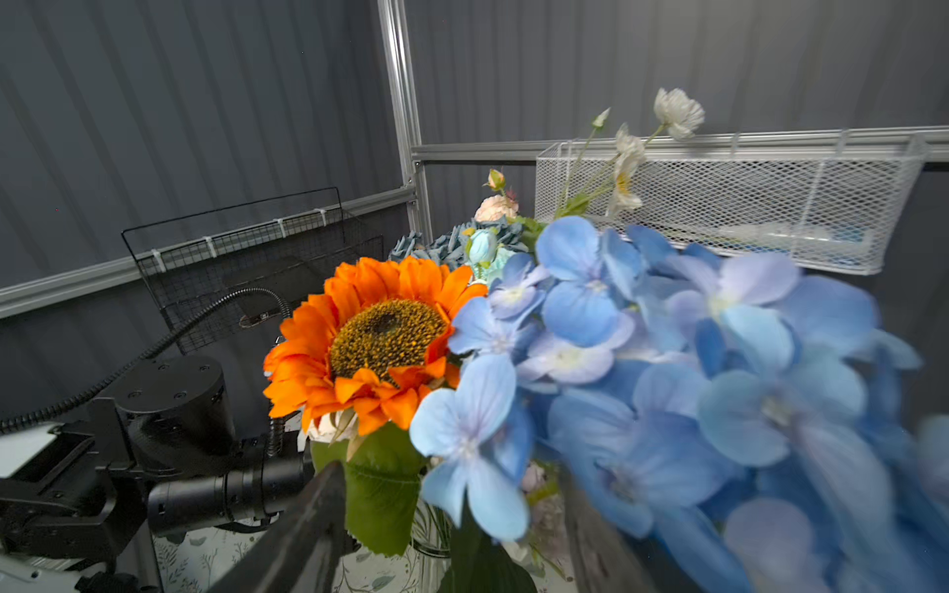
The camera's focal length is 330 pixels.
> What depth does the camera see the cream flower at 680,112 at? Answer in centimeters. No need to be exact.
Approx. 39 cm
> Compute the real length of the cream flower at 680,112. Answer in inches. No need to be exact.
Approx. 2 in
